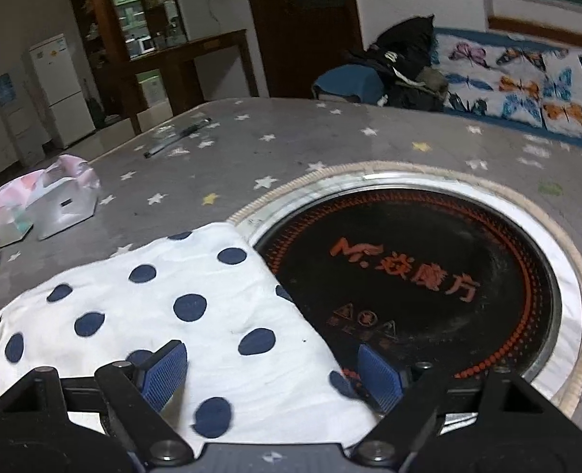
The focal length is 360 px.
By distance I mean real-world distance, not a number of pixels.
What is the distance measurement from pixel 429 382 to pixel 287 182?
311mm

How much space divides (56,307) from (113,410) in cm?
15.4

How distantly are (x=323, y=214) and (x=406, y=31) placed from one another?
1.785 metres

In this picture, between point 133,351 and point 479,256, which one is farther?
point 479,256

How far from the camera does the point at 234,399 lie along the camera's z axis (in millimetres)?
134

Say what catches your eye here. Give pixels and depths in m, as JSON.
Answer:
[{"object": "white navy-dotted cotton garment", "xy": [176, 306], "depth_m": 0.172}, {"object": "round black hotplate", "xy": [415, 283], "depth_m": 0.236}]

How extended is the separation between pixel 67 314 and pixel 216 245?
10.0 cm

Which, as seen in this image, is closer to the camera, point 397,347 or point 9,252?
point 397,347

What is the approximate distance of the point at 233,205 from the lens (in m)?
0.353

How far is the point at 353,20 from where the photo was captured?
77.06 inches

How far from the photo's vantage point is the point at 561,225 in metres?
0.253

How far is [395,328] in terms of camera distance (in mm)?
208

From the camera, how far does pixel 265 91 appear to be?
2.778 meters

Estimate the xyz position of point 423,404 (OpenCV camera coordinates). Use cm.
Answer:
(3.1, 3.8, 7.2)

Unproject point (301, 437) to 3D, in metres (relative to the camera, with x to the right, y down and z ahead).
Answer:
(0.005, 0.077, 0.121)

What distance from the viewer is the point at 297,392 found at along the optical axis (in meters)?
0.139

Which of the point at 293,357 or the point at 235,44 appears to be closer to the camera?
the point at 293,357

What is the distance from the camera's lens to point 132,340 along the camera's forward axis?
0.523 ft
